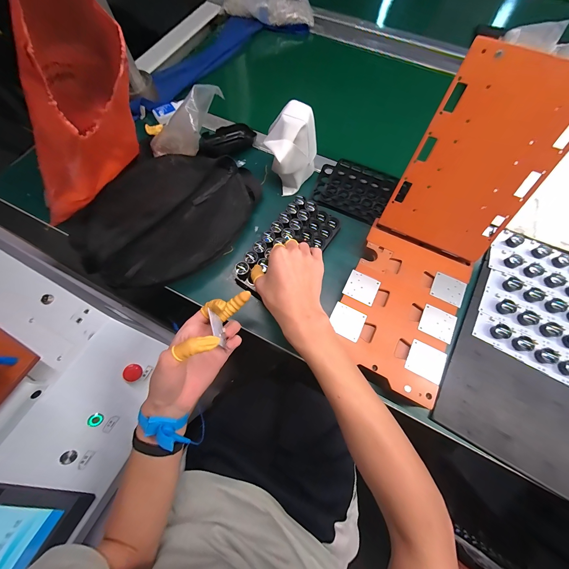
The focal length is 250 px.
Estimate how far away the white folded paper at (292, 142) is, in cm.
43.9
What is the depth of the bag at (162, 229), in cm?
42.4
